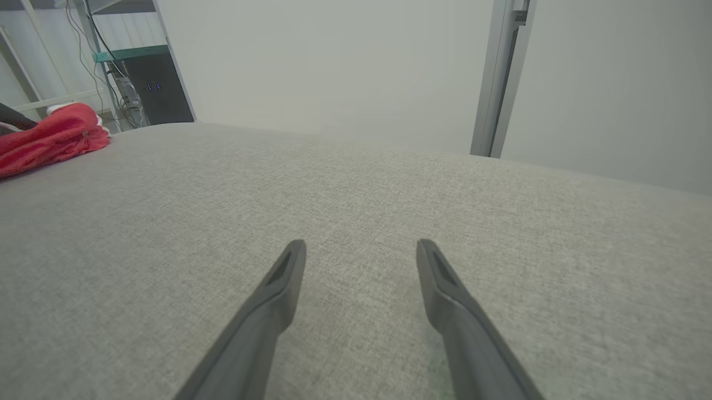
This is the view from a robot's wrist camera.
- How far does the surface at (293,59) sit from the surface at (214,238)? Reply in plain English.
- roughly 66.8 centimetres
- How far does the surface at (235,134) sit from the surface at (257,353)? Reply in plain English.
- roughly 34.5 centimetres
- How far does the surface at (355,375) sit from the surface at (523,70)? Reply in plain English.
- roughly 54.0 centimetres
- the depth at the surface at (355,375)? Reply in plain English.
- Close to 8.5 centimetres.
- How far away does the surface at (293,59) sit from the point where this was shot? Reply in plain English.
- Depth: 67.0 centimetres.
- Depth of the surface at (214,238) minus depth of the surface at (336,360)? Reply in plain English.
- The surface at (214,238) sits 6.1 centimetres further back.
